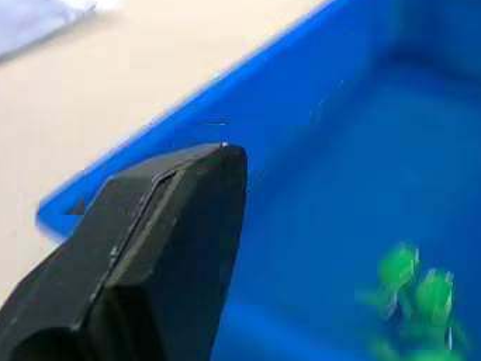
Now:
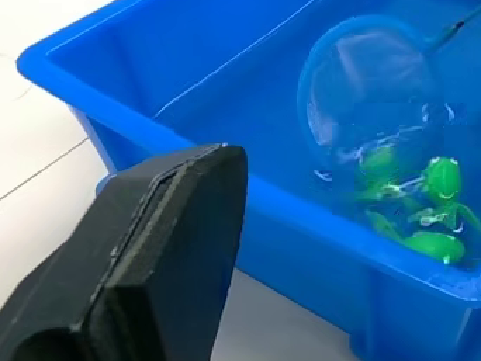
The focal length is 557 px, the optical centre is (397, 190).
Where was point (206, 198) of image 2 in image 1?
on the gripper
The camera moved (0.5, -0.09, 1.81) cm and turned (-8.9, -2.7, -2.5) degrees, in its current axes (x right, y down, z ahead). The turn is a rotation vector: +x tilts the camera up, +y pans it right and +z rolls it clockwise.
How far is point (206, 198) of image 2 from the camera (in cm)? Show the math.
Same point in image 1: it moves with the camera, so can't triangulate
Estimated depth ≈ 7.4 cm
